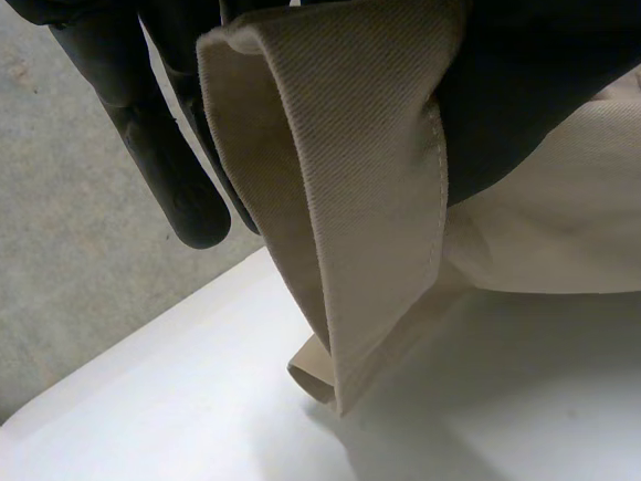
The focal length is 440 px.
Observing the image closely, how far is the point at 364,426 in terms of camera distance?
265 millimetres

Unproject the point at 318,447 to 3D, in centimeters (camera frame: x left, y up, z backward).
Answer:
(0.1, -12.9, -27.0)

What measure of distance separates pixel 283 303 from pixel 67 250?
38.7 centimetres

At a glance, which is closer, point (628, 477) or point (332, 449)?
point (628, 477)

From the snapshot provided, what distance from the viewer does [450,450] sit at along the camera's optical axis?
22.2 cm

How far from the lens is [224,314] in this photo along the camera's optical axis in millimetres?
552

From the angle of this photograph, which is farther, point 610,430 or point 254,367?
point 254,367

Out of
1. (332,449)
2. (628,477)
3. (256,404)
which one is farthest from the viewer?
(256,404)

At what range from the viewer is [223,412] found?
13.96 inches

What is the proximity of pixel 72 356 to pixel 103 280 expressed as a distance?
0.428 ft

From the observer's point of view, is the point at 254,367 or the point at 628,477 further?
the point at 254,367

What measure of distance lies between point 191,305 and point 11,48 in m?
0.442

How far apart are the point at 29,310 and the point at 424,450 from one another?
650 mm

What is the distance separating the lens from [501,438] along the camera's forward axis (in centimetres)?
21.4

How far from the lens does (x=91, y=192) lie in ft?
2.150

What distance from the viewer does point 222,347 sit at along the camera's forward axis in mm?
467

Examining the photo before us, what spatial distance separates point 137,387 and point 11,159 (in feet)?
1.274

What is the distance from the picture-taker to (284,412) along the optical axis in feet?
1.035

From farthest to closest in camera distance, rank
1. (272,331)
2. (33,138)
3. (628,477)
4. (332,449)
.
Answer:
(33,138)
(272,331)
(332,449)
(628,477)

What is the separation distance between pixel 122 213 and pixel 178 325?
205mm

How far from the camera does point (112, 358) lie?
2.083 ft

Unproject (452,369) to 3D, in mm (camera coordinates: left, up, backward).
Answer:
(-82, -81, -270)

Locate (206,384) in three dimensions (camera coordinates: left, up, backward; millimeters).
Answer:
(109, -137, -413)
